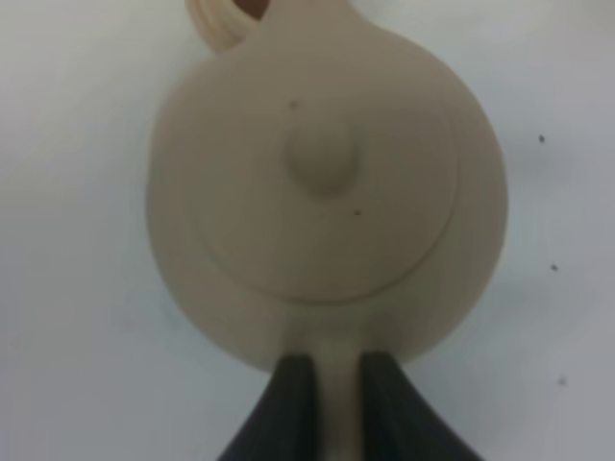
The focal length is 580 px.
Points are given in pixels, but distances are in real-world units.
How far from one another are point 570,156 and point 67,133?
0.258m

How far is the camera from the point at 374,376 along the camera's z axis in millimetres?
102

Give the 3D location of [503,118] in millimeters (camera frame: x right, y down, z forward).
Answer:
(104, -61, 308)

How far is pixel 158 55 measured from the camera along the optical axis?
26.7 cm

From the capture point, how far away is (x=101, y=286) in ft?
0.918

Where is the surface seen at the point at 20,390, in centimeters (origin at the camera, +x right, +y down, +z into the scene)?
(-13.6, 7.4, 27.8)

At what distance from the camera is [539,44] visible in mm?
305

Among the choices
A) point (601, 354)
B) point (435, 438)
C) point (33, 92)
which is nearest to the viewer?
point (435, 438)

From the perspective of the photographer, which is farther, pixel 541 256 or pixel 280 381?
pixel 541 256

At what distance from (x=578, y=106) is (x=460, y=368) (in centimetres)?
15.7

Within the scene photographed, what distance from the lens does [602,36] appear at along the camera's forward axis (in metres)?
0.312

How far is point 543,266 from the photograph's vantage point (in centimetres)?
32.6

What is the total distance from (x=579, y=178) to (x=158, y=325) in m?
0.239

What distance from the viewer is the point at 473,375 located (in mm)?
329

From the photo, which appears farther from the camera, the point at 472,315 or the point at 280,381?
the point at 472,315

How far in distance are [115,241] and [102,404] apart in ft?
0.268

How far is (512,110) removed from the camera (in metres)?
0.308

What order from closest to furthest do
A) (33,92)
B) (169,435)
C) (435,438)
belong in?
(435,438) → (33,92) → (169,435)

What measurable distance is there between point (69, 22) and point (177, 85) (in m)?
0.052

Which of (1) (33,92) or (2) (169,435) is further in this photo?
(2) (169,435)

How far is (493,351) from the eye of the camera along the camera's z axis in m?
0.329

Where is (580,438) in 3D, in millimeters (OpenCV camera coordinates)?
(164, 122, 349)

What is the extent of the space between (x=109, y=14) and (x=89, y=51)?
1.8 centimetres
